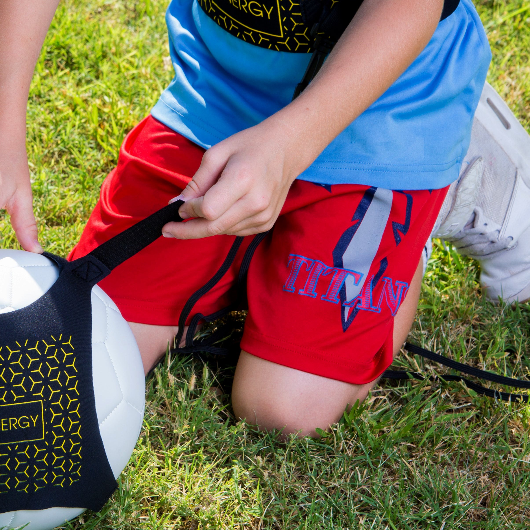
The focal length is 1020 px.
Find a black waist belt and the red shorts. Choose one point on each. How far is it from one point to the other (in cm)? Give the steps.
Black waist belt: pixel (289, 3), depth ≈ 86.8 cm
Red shorts: pixel (291, 267), depth ≈ 91.0 cm
Difference across the image ≈ 22.5 cm
Depth difference = 91.0 - 86.8 = 4.2 cm
Total distance = √(difference across the image² + depth difference²) = √(22.5² + 4.2²) = 22.9 cm
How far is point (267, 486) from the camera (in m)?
0.873
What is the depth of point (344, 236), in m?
0.904
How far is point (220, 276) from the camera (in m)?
0.937
